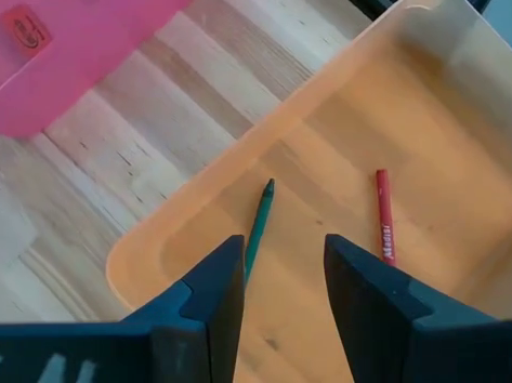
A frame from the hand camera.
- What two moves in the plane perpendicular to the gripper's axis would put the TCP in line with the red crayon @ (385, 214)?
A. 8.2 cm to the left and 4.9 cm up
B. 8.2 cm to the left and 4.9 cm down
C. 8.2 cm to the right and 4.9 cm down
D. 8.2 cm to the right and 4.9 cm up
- C
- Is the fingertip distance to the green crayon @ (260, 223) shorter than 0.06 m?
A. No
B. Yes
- A
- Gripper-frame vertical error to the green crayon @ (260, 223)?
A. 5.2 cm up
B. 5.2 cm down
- B
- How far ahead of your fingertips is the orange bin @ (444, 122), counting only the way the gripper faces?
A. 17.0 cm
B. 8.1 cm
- A
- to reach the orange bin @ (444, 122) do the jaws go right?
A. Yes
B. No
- A
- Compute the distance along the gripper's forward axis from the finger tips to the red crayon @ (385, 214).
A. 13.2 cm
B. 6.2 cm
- A
